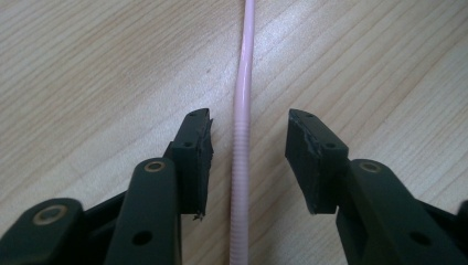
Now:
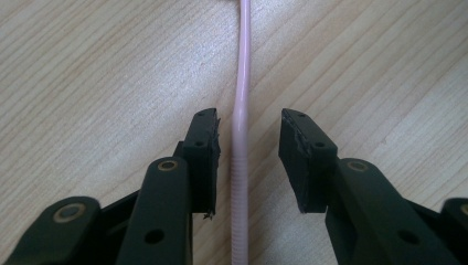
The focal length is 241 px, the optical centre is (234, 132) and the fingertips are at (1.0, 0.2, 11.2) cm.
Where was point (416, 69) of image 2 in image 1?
[411, 54]
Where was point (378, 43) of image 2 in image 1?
[371, 31]
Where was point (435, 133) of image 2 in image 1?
[435, 116]
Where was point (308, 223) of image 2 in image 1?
[318, 225]
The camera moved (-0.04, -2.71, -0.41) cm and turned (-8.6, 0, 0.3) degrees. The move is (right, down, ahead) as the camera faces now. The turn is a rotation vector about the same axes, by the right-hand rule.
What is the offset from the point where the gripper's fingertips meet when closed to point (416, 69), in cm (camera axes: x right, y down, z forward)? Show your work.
Same point in image 1: (411, 54)
Lens distortion: small
Corrected for the turn = (411, 54) rotated by (8.6, 0, -0.3) degrees = (422, 11)
Parallax in y = 11 - 69 = -58 px
Pixels from centre = 11 - 132 = -121 px
Depth = (focal length * move down - pixels from centre * move ahead) / parallax = (241 * (-2.71) - (-121) * (-0.41)) / (-58) = (-653.11 - 49.61) / (-58) = -702.72 / (-58) = 12.1 cm
Right of the camera ≈ 9.3 cm
Down from the camera ≈ -3.2 cm
Offset = (right, down, depth) - fingertips = (9.3, -3.2, 12.1) - (1.0, 0.2, 11.2) = (8.3, -3.4, 0.9) cm
Would the fingertips close on that exact spot? no
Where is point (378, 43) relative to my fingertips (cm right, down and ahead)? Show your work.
Same point in image 1: (371, 31)
Lens distortion: small
Corrected for the turn = (371, 31) rotated by (8.6, 0, -0.3) degrees = (381, -16)
Parallax in y = -16 - 43 = -59 px
Pixels from centre = -16 - 132 = -148 px
Depth = (focal length * move down - pixels from centre * move ahead) / parallax = (241 * (-2.71) - (-148) * (-0.41)) / (-59) = (-653.11 - 60.68) / (-59) = -713.79 / (-59) = 12.1 cm
Right of the camera = (x - centre x) * depth / focal length = (378 - 234) * 12.1 / 241 = 7.2 cm
Down from the camera = (y - centre y) * depth / focal length = (43 - 132) * 12.1 / 241 = -4.5 cm
Offset = (right, down, depth) - fingertips = (7.2, -4.5, 12.1) - (1.0, 0.2, 11.2) = (6.2, -4.7, 0.9) cm
Would the fingertips close on that exact spot? no
